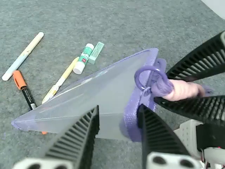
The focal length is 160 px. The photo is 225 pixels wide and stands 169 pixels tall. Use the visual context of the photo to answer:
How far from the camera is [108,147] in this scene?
28.8cm

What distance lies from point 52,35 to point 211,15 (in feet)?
1.836

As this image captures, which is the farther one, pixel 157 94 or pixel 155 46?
pixel 155 46

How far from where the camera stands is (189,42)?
18.74 inches

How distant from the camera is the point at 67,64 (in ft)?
1.168

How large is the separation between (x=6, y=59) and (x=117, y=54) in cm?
24.3

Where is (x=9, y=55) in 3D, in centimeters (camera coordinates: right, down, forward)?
(-21.6, -6.1, 33.7)

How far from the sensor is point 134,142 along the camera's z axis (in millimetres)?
301

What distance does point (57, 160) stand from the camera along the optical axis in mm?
75

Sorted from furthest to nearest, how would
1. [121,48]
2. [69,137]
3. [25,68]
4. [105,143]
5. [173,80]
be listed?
[121,48], [25,68], [105,143], [173,80], [69,137]

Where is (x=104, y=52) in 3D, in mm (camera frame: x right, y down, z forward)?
(-18, -79, 393)

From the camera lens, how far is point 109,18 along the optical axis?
460 millimetres

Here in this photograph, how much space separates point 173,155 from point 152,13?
521mm

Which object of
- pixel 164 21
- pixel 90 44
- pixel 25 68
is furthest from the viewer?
pixel 164 21

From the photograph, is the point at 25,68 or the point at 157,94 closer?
the point at 157,94

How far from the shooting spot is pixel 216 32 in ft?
1.739

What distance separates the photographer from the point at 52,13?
42.2 cm

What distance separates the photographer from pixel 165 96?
0.134 meters

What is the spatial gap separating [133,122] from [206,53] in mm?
77

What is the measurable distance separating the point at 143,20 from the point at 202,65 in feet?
1.326

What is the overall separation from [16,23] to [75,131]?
15.43 inches

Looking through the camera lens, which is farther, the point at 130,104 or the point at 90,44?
the point at 90,44

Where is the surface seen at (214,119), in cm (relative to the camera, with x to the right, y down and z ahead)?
(7.3, 2.4, 11.3)
